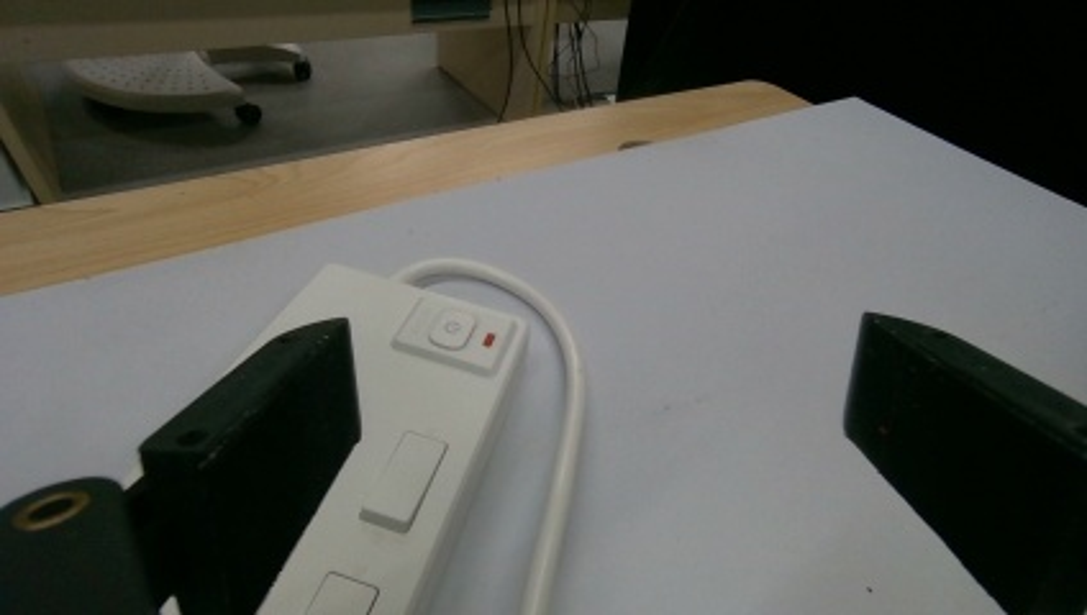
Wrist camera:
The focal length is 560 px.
closer: the switch at [393, 500] or the white plastic power strip: switch
width of the switch at [393, 500] (inches): 0.5
the switch at [393, 500] size along longest axis (inches): 1.1
